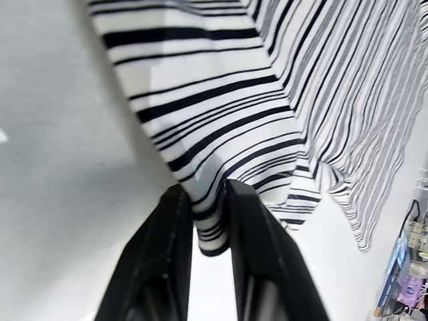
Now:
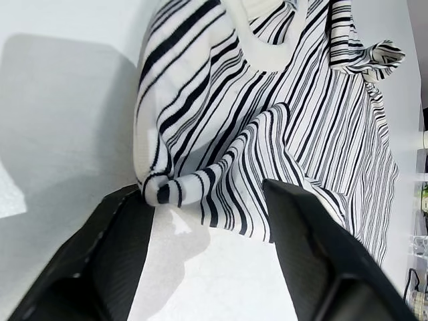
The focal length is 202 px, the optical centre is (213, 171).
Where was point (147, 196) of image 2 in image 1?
moved
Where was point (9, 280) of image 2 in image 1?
out of view
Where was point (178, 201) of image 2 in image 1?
moved
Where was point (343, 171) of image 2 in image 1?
[373, 53]
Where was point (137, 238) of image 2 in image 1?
on the gripper
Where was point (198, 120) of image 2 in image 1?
moved
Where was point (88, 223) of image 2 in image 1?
on the gripper
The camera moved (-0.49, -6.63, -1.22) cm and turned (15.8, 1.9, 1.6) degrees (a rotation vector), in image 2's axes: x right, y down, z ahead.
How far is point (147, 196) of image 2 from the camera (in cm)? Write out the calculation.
Same point in image 1: it moved, so can't triangulate
Depth ≈ 7.7 cm
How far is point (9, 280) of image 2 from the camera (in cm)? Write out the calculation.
Same point in image 1: out of view, so can't triangulate
Depth ≈ 7.2 cm
